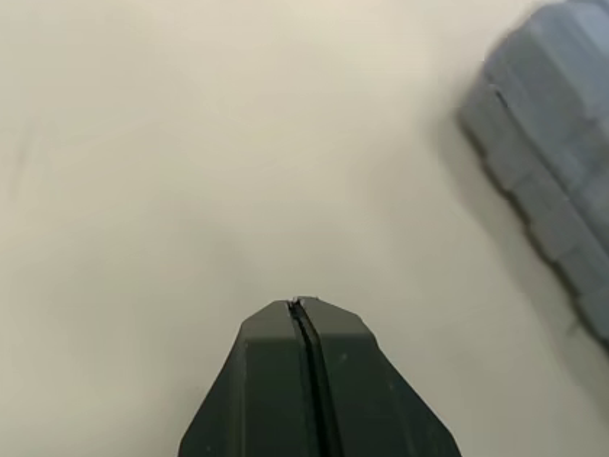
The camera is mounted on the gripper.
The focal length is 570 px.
Range to pixel (593, 222) (meters)? About 0.165 meters
Work out whether pixel (340, 438) or pixel (466, 132) is the more distant one. Pixel (466, 132)
Find the distance between pixel (599, 433) and the camera. Use meters. About 0.163 meters
Could you figure out which of pixel (22, 208) and pixel (527, 87) is farther away? Pixel (527, 87)
